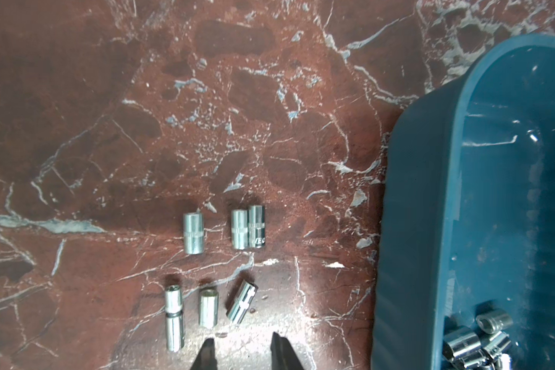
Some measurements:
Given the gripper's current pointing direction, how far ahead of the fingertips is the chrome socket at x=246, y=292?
~6.4 centimeters.
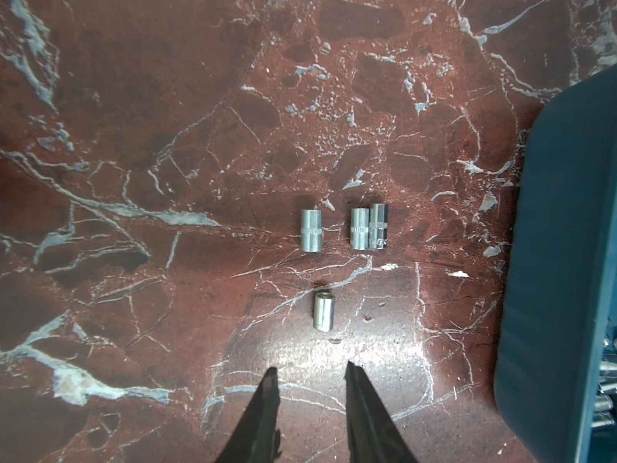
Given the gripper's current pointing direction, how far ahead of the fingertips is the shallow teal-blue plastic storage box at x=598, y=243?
~3.7 centimeters.
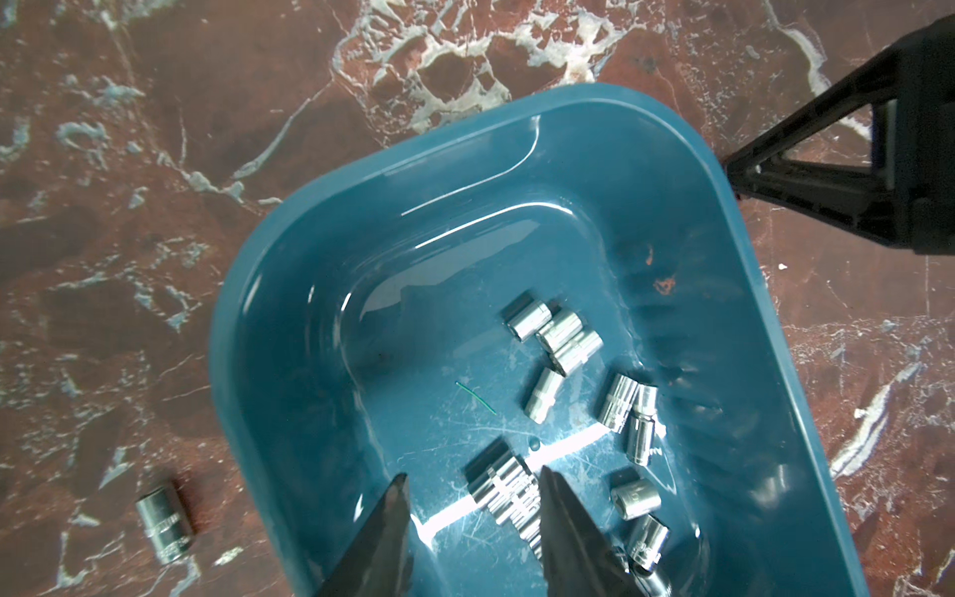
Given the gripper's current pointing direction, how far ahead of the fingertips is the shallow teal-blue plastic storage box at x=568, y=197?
~10.5 centimeters.
